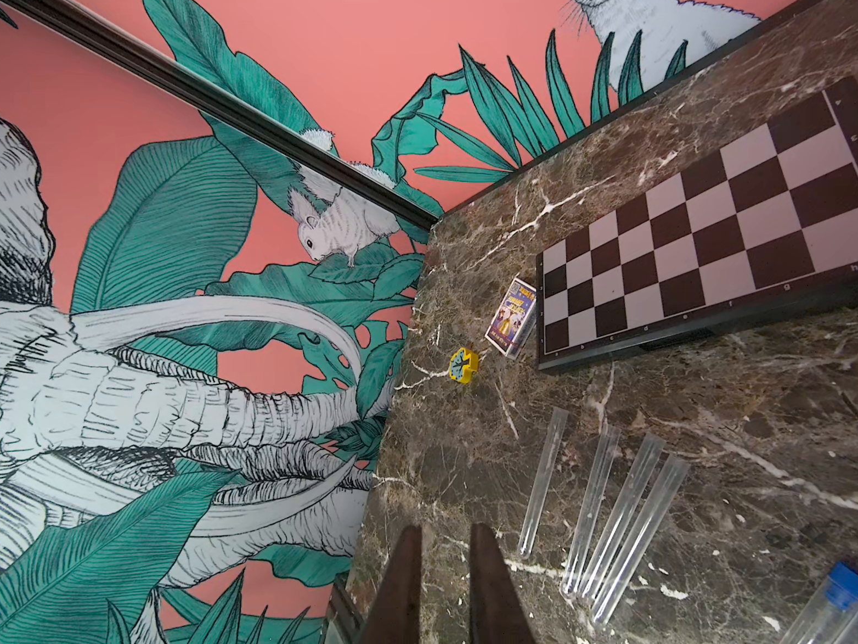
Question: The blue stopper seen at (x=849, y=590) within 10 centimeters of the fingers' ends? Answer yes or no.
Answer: no

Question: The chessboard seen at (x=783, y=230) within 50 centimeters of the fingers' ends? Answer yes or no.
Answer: yes

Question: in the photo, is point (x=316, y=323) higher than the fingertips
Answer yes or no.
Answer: yes

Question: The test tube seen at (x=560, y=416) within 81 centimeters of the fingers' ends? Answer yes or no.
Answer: yes

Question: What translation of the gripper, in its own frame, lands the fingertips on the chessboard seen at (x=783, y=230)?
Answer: right 23.7 centimeters / up 2.7 centimeters / forward 19.8 centimeters

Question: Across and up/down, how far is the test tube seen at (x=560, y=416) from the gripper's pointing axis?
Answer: right 12.3 centimeters / down 17.2 centimeters

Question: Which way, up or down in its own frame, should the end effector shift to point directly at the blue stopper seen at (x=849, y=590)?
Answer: down

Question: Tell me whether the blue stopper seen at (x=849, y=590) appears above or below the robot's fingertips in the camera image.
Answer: below

